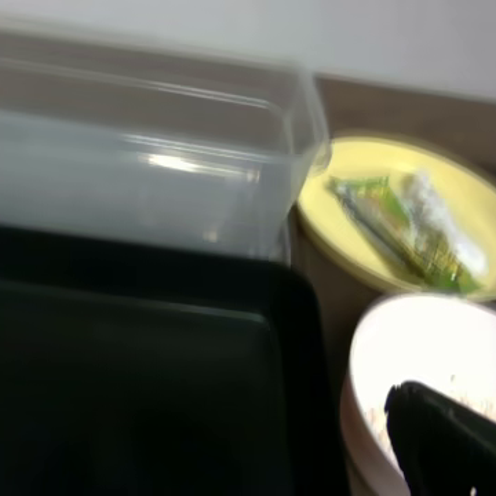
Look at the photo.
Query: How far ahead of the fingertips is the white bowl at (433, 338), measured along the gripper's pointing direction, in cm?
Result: 14 cm.
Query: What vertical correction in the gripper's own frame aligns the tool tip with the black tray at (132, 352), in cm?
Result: Down: 9 cm.
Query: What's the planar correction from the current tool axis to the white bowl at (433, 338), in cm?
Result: Right: 14 cm, then down: 9 cm.
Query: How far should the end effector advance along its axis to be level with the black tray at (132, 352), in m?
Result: 0.13 m.
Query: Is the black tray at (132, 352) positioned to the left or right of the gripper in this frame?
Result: Left.
